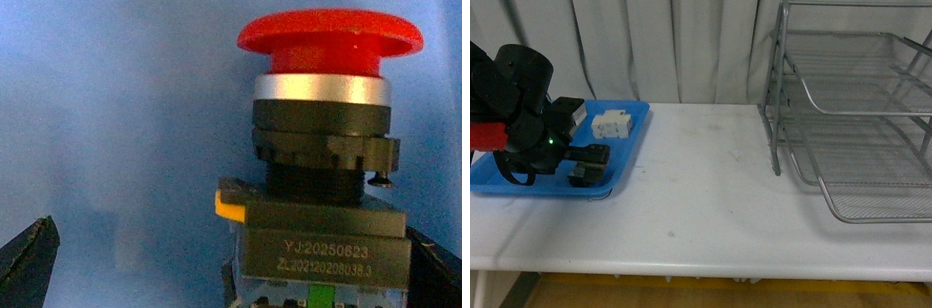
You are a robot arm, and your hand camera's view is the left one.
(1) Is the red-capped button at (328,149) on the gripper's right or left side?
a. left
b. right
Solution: b
